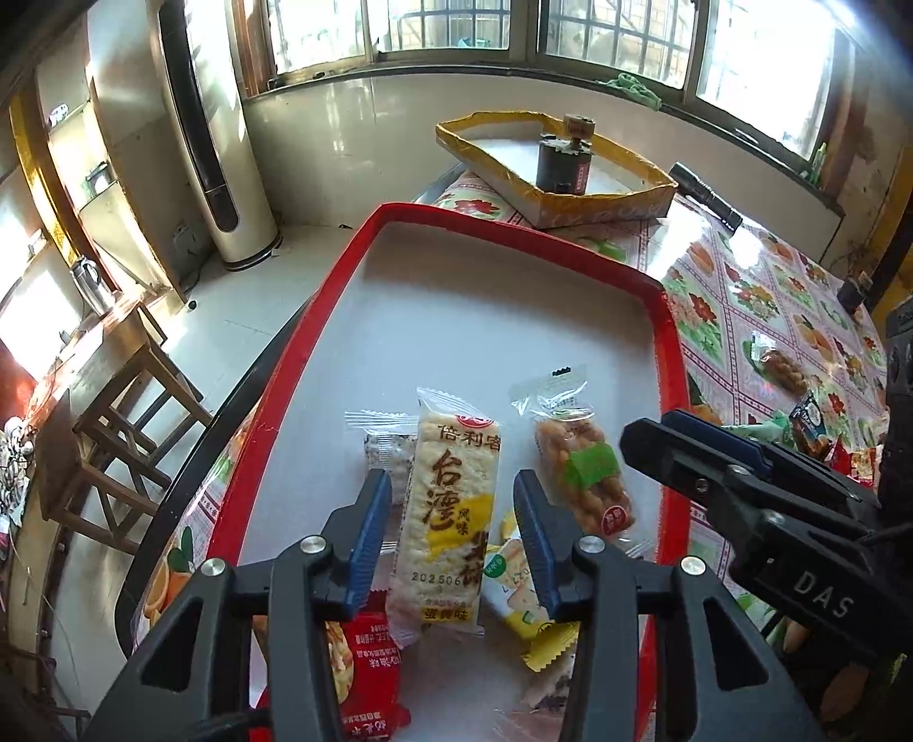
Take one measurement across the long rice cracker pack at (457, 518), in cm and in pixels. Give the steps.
True span ≈ 3.0 cm
Edge pixels: (404, 512), (491, 522)
Span in the image = √((491 - 404)² + (522 - 512)²) = 88 px
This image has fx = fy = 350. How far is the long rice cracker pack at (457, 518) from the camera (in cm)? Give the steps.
Distance = focal length · true span / span in the image = 350 · 3.0 / 88 = 11.9 cm
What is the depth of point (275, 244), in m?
1.640
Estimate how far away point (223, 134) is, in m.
0.998
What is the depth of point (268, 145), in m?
1.304
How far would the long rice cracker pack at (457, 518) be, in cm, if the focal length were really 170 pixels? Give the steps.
Distance = focal length · true span / span in the image = 170 · 3.0 / 88 = 5.8 cm
